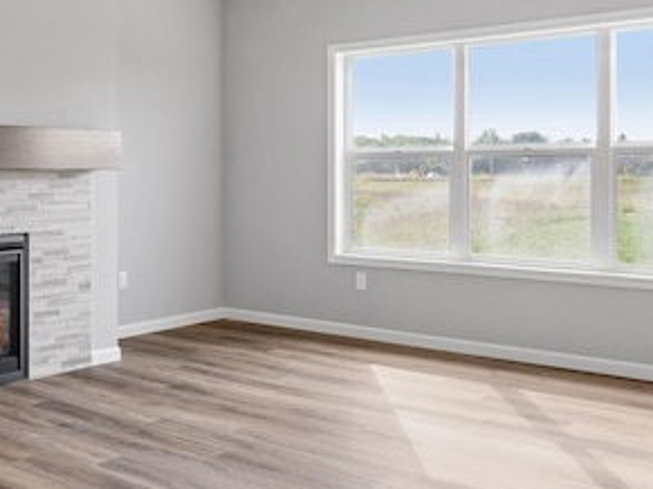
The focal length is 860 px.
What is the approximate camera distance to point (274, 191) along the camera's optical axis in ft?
21.2

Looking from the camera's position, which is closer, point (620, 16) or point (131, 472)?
point (131, 472)

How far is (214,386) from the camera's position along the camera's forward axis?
462 cm

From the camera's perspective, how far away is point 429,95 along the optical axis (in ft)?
19.4

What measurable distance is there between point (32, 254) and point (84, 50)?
4.09 ft

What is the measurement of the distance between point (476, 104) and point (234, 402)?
262 cm

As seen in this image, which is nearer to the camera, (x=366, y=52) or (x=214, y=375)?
(x=214, y=375)

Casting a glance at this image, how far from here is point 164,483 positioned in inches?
126

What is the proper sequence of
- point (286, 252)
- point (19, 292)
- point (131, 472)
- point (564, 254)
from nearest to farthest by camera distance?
point (131, 472) → point (19, 292) → point (564, 254) → point (286, 252)

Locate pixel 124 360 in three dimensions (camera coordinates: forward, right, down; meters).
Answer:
(5.19, -1.23, 0.70)

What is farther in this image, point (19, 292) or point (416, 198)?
point (416, 198)

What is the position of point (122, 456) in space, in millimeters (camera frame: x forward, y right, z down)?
(3462, -826, 853)

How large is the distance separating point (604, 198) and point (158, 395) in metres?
2.81

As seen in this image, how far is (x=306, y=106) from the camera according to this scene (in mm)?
6275

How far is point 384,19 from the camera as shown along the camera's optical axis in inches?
232

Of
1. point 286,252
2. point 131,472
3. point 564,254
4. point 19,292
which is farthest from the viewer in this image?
point 286,252

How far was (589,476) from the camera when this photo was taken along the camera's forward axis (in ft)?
11.5

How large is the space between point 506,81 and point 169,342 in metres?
2.76

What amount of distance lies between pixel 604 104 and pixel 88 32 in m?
3.04

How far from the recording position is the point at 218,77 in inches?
260

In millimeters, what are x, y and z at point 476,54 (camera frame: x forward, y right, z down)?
(5691, 952, -1230)

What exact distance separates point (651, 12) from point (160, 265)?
3.50m

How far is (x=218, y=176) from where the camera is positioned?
6670mm
